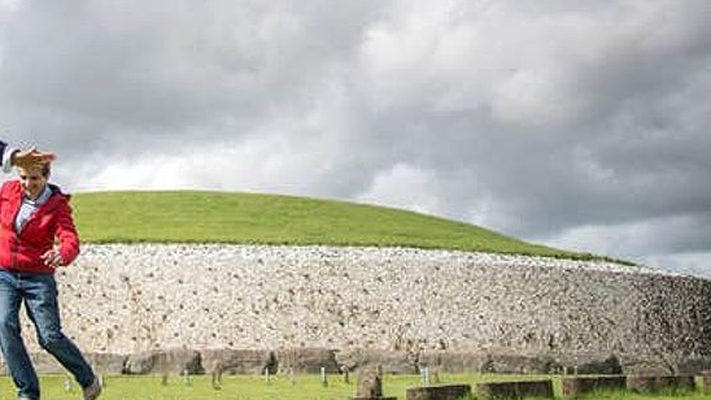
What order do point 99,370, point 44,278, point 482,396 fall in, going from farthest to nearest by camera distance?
1. point 99,370
2. point 482,396
3. point 44,278

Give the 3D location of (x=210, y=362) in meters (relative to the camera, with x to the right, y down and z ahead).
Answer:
(-4.47, 5.01, 30.58)

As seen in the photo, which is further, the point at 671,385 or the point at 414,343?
the point at 414,343

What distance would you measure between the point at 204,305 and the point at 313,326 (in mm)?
3844

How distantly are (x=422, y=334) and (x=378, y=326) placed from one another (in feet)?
5.19

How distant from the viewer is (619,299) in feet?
131

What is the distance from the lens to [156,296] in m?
34.5

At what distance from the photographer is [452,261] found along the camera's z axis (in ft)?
125

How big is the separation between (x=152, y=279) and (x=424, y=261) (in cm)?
1011

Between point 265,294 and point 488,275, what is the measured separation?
8382mm

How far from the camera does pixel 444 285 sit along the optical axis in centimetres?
3707

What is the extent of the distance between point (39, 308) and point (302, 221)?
4038 cm

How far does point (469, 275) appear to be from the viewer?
3751cm

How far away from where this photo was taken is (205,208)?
5042 cm

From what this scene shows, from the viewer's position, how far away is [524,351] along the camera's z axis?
3658 centimetres

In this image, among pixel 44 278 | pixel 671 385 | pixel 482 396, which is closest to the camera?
pixel 44 278

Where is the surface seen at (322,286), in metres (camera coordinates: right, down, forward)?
(-1.24, 3.06, 35.83)

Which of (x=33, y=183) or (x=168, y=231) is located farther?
(x=168, y=231)

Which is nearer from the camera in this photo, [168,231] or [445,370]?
[445,370]

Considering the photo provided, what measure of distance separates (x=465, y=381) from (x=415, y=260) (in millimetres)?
12026

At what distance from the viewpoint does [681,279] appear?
4258 cm

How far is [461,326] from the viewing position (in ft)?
120

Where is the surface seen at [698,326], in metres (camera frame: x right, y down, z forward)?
(13.38, 4.92, 42.36)
